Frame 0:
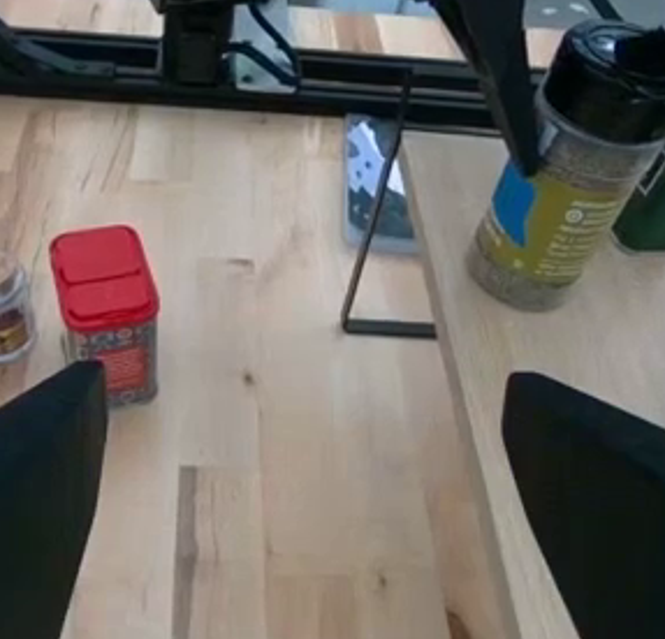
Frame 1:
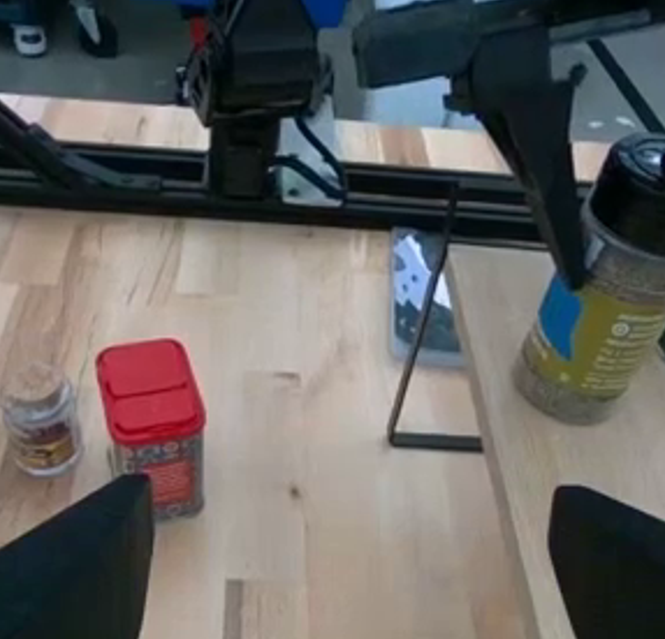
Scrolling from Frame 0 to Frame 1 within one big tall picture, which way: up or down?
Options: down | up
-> up
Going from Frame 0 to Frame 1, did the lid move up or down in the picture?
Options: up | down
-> down
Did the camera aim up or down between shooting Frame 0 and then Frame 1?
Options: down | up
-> up
